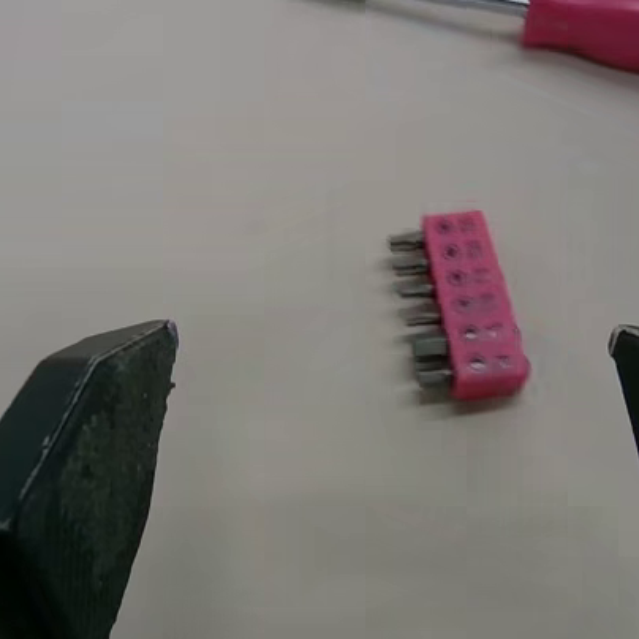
* **viewer distance to the dotted pink grip at x=489, y=364:** 14 centimeters
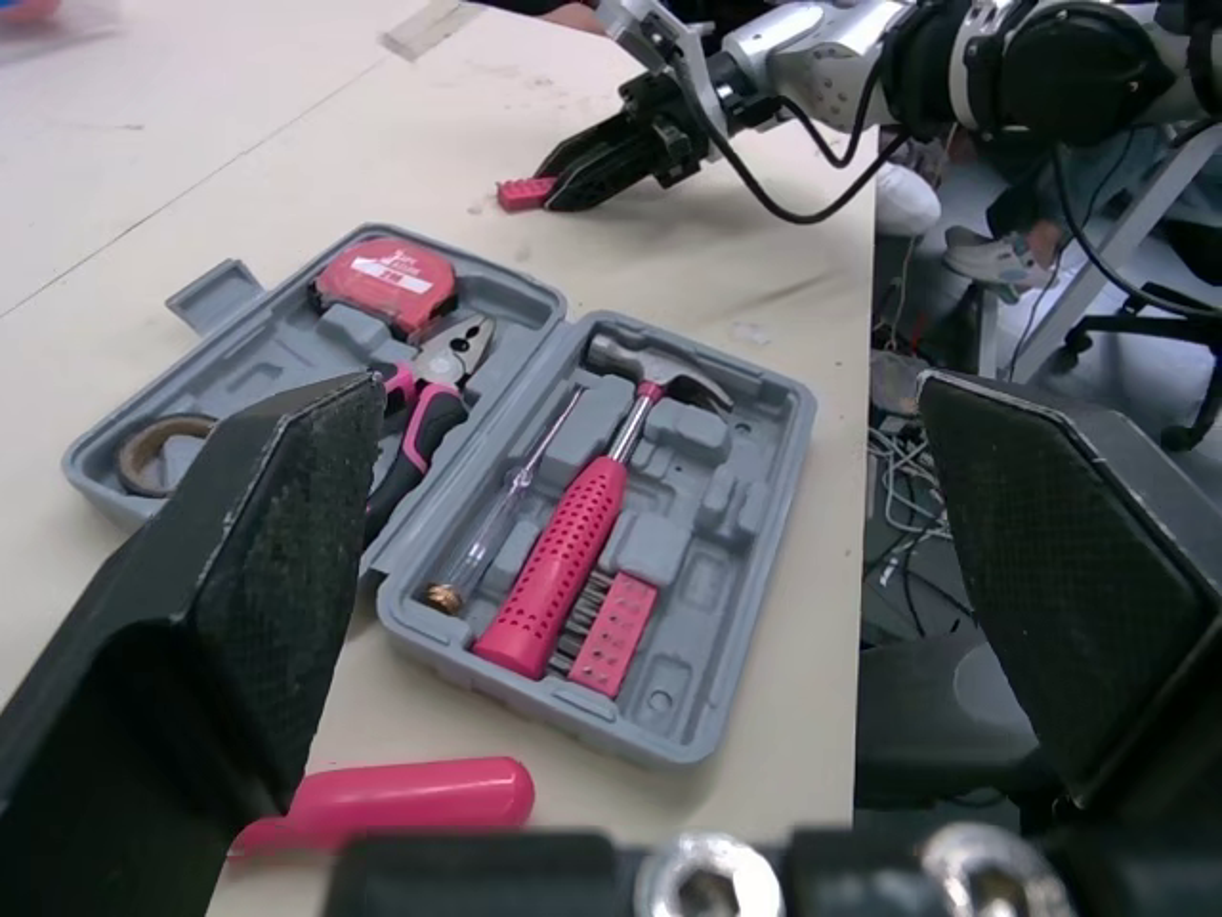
* **viewer distance to the tool case:** 30 centimeters
